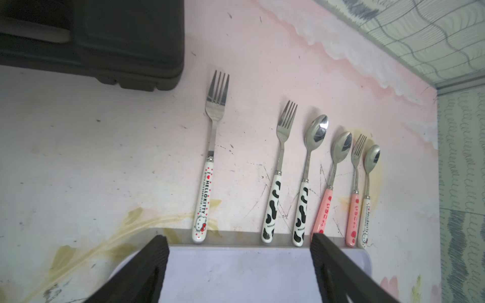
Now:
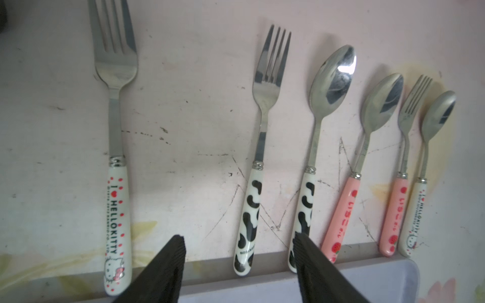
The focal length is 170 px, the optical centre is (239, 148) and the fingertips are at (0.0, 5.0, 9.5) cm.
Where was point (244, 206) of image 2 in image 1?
[270, 197]
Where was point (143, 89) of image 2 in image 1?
[224, 123]
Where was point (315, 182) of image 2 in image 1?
[308, 188]
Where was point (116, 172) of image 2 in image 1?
[210, 164]
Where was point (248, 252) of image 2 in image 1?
[272, 226]
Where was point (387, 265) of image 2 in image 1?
[352, 251]
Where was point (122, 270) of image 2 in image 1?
[205, 226]
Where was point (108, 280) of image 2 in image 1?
[197, 230]
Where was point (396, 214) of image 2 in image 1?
[354, 217]
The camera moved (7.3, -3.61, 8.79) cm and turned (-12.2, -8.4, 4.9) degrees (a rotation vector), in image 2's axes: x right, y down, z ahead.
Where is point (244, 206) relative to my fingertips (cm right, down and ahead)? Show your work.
Same point in image 1: (270, 197)
Lens distortion: small
Corrected for the turn = (270, 197) rotated by (12.2, 8.4, -4.9) degrees = (298, 157)
Disparity in x = 298 - 244 = 54 px
Pixels from centre = 298 - 239 = 59 px
Depth = (focal length × move right - pixels from centre × move ahead) / disparity = (170 × 7.3 - 59 × 8.79) / 54 = (1241 - 518.61) / 54 = 722.39 / 54 = 13.4 cm
Right of the camera ≈ 0.4 cm
Down from the camera ≈ 4.3 cm
Offset = (right, down, depth) - fingertips = (0.4, 4.3, 13.4) - (0.0, 5.0, 9.5) = (0.4, -0.7, 3.9) cm
Would the fingertips close on that exact spot? no
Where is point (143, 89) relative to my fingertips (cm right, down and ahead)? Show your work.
Same point in image 1: (224, 123)
Lens distortion: small
Corrected for the turn = (224, 123) rotated by (12.2, 8.4, -4.9) degrees = (245, 85)
Disparity in x = 245 - 143 = 102 px
Pixels from centre = 245 - 239 = 6 px
Depth = (focal length × move right - pixels from centre × move ahead) / disparity = (170 × 7.3 - 6 × 8.79) / 102 = (1241 - 52.74) / 102 = 1188.26 / 102 = 11.6 cm
Right of the camera ≈ -6.6 cm
Down from the camera ≈ -3.8 cm
Offset = (right, down, depth) - fingertips = (-6.6, -3.8, 11.6) - (0.0, 5.0, 9.5) = (-6.6, -8.8, 2.1) cm
Would the fingertips close on that exact spot? no
